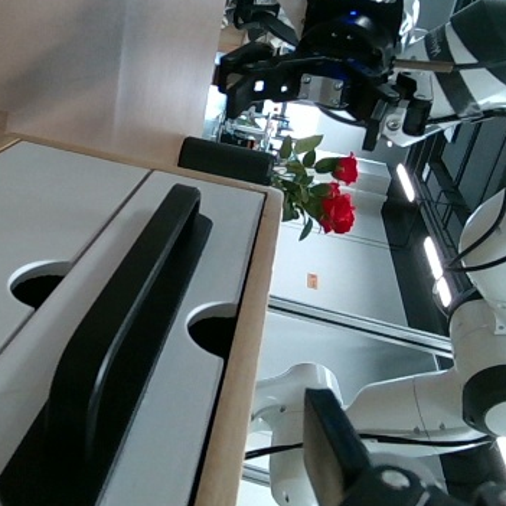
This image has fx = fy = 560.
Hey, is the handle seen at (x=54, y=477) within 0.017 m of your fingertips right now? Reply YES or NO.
NO
